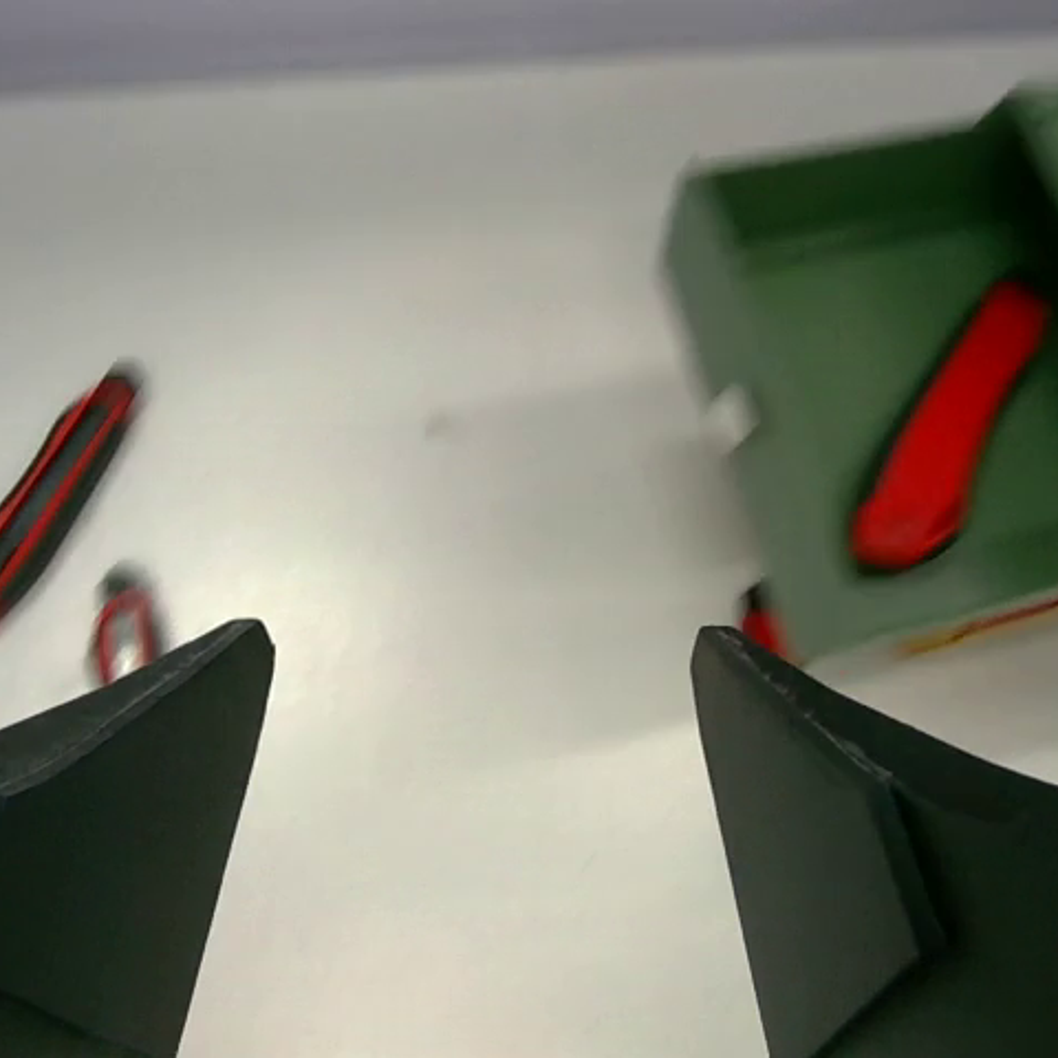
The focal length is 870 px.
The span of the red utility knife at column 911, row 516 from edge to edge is 30 mm.
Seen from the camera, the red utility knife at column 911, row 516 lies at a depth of 314 mm.
